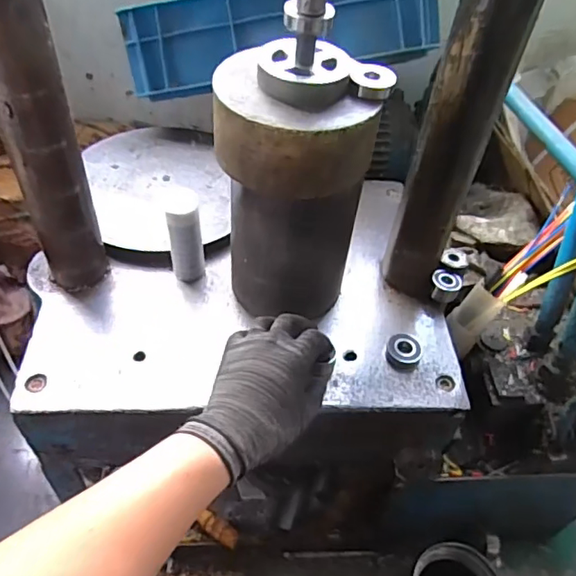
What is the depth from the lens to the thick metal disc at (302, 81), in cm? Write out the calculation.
Opposite edges: (256, 74), (349, 74)
Real span parallel to the image plane ≈ 7.9 cm
Apparent span = 349 − 256 = 93 px
Focal length ≈ 540 px
Distance from the camera = focal length × real span / apparent span = 540 × 7.9 / 93 = 45.9 cm
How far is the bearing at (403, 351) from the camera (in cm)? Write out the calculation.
Opposite edges: (403, 333), (403, 370)
Real span parallel to the image plane ≈ 4.1 cm
Apparent span = 370 − 333 = 37 px
Distance from the camera = focal length × real span / apparent span = 540 × 4.1 / 37 = 59.8 cm
